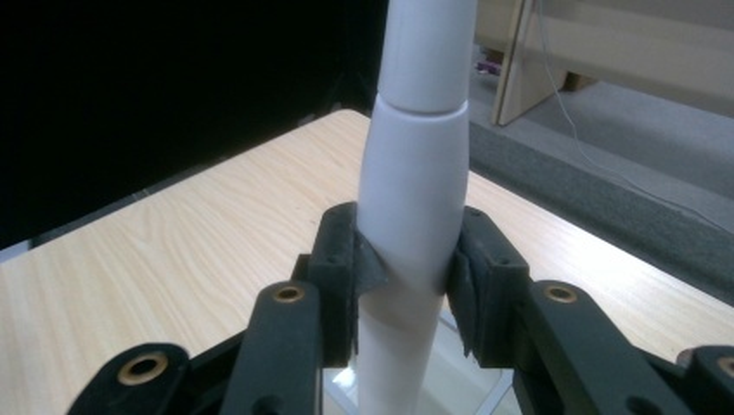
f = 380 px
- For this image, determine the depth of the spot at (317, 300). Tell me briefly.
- Roughly 69 mm.
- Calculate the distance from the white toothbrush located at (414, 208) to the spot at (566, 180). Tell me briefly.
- That's roughly 1765 mm.
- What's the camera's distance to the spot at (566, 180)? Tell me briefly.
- About 1619 mm from the camera.
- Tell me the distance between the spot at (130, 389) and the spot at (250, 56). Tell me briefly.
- It's about 783 mm.
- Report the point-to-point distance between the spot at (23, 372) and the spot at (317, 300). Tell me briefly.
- About 392 mm.
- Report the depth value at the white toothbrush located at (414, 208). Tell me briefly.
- Maybe 83 mm.
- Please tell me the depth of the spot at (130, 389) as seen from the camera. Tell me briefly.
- 54 mm from the camera.
